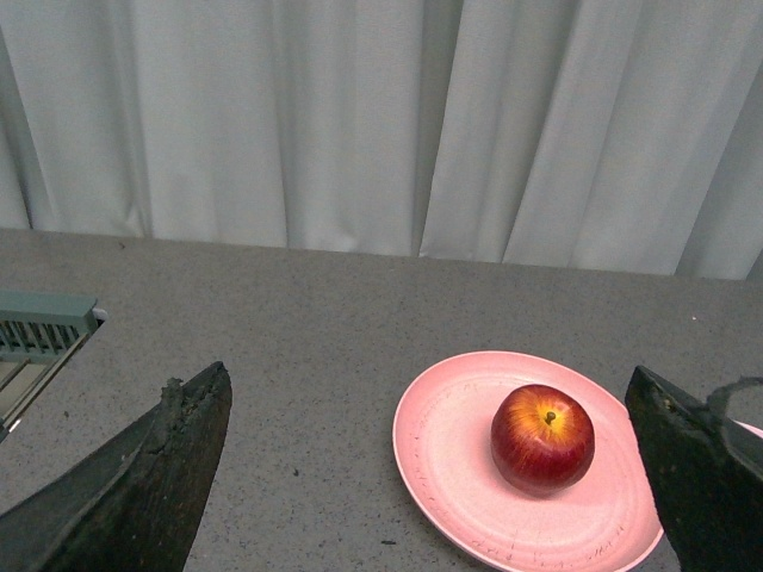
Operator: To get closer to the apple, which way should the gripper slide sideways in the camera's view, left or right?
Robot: right
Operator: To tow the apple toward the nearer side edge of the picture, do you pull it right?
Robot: yes
